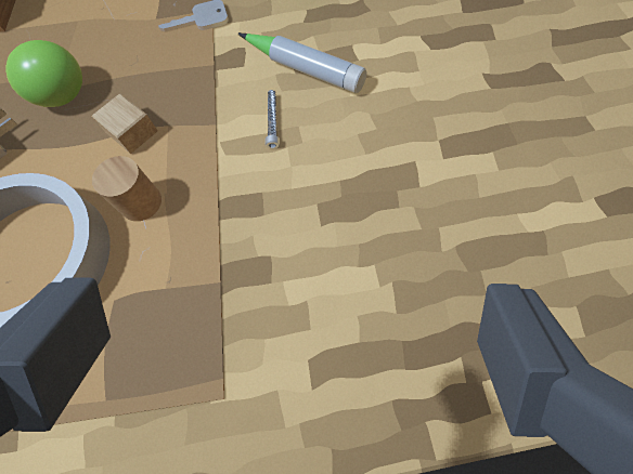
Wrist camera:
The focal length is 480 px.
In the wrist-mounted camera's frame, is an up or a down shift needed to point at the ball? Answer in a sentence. Per the wrist feed, pointing the jaws at the ball needs a move up.
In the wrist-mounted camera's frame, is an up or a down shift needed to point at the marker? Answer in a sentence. Per the wrist feed, pointing the jaws at the marker needs a move up.
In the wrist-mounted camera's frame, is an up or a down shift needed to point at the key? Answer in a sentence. Per the wrist feed, pointing the jaws at the key needs a move up.
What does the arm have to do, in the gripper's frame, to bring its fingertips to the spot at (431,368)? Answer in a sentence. The arm brings its fingertips to the spot at (431,368) by translating the gripper 5.7 cm to the right, 12.0 cm down and 10.5 cm forward.
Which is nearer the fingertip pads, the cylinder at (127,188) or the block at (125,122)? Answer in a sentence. Of the two candidates, the cylinder at (127,188) and the block at (125,122), the one nearest the TCP is the cylinder.
